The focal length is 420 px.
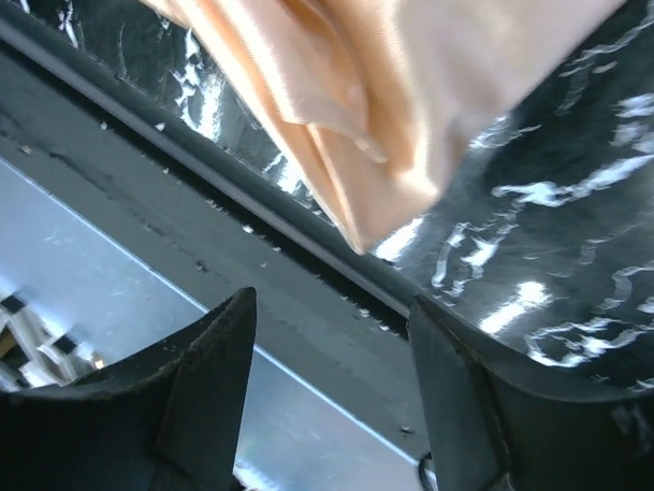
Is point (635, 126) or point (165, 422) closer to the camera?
point (165, 422)

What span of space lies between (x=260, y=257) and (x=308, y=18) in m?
0.159

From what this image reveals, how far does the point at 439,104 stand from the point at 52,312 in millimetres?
651

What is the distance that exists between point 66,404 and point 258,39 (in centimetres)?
10.2

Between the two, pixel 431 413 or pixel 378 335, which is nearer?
pixel 431 413

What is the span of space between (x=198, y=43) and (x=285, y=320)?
179 millimetres

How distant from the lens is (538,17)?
0.110m

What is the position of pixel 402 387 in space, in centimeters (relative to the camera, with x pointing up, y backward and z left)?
(-9.3, -27.4, -4.9)

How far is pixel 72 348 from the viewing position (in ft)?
2.116

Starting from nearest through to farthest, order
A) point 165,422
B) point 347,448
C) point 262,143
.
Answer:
point 165,422
point 262,143
point 347,448

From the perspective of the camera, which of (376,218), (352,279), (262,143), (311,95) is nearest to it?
(311,95)

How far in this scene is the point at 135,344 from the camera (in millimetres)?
495

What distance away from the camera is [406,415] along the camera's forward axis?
11.44 inches

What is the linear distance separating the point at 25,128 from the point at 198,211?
0.158 metres

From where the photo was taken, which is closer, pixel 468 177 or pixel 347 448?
pixel 468 177

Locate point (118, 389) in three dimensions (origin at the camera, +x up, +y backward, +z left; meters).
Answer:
(-0.022, -0.065, 0.032)

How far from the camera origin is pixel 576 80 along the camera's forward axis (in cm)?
12.7

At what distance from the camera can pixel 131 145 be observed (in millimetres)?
262

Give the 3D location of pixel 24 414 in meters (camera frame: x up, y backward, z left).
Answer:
(-0.018, -0.044, 0.032)

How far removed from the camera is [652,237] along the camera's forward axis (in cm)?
14.3

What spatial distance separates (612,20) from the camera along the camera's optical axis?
4.49 inches

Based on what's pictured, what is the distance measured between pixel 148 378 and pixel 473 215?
0.460 ft

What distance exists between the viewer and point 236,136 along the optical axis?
0.212 metres
